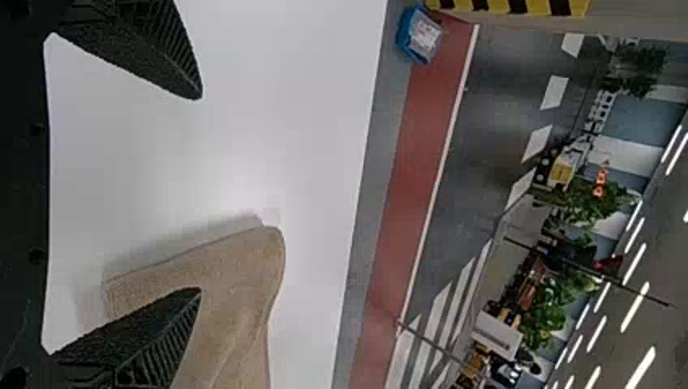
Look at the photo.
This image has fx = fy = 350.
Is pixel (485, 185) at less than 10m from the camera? yep
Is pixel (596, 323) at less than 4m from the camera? nope
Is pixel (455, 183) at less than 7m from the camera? yep
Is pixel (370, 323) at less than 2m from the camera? nope
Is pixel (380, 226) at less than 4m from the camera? yep
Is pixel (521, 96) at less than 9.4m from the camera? yep
